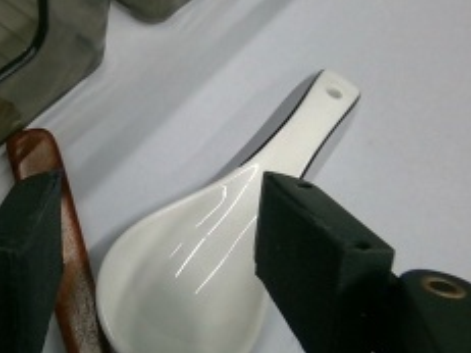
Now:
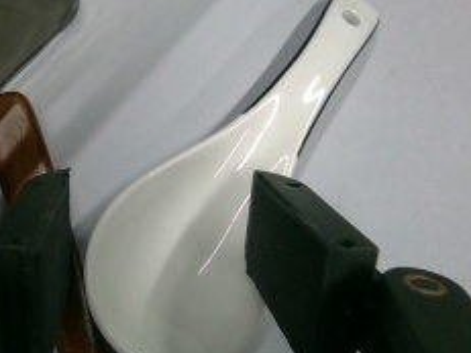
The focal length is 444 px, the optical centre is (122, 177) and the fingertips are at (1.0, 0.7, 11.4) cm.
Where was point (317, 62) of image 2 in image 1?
[304, 126]
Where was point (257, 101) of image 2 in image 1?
[252, 156]
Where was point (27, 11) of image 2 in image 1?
[61, 61]
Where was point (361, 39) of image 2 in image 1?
[343, 109]
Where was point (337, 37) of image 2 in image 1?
[321, 107]
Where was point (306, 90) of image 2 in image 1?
[295, 148]
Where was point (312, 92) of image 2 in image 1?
[301, 154]
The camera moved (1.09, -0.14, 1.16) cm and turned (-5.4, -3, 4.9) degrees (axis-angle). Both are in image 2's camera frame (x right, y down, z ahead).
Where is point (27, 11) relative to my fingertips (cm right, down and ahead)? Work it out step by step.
In image 1: (61, 61)
Lens distortion: small
With the camera's turn undone = (61, 61) rotated by (5.4, 3, -4.9) degrees = (71, 21)
Parallax in x = 71 - 27 = 44 px
Pixels from centre = 71 - 122 = -51 px
Depth = (focal length * move right - pixels from centre * move ahead) / parallax = (444 * 1.09 - (-51) * 1.16) / 44 = (483.96 - (-59.16)) / 44 = 543.12 / 44 = 12.3 cm
Right of the camera = (x - centre x) * depth / focal length = (27 - 122) * 12.3 / 444 = -2.6 cm
Down from the camera = (y - centre y) * depth / focal length = (11 - 177) * 12.3 / 444 = -4.6 cm
Offset = (right, down, depth) - fingertips = (-2.6, -4.6, 12.3) - (1.0, 0.7, 11.4) = (-3.6, -5.3, 0.9) cm
Between the fingers? no
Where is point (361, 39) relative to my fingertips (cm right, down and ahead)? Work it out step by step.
In image 1: (343, 109)
Lens distortion: small
With the camera's turn undone = (343, 109) rotated by (5.4, 3, -4.9) degrees = (369, 42)
Parallax in x = 369 - 361 = 8 px, too small to triangulate
Depth ≈ 13.6 cm
Right of the camera = (x - centre x) * depth / focal length = (361 - 122) * 13.6 / 444 = 7.3 cm
Down from the camera = (y - centre y) * depth / focal length = (39 - 177) * 13.6 / 444 = -4.2 cm
Offset = (right, down, depth) - fingertips = (7.3, -4.2, 13.6) - (1.0, 0.7, 11.4) = (6.3, -4.9, 2.2) cm
Between the fingers? no
